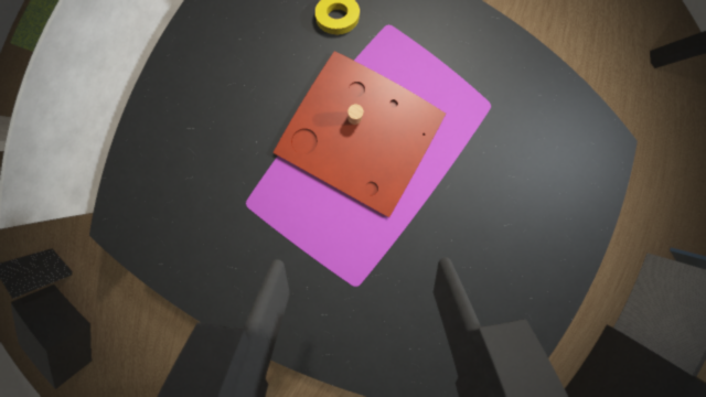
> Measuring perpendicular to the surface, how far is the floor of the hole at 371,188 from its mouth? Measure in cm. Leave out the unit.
0.5
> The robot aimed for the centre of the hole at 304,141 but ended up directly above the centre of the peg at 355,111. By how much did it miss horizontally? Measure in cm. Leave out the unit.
7.6
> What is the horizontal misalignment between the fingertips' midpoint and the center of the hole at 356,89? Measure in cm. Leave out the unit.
16.5
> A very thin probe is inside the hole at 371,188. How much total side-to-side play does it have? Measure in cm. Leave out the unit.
1.9
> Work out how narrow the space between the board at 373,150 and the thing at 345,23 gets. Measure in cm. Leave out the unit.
3.4
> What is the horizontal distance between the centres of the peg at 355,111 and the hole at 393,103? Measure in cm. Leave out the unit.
5.8
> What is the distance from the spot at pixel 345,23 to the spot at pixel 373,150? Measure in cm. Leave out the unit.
19.3
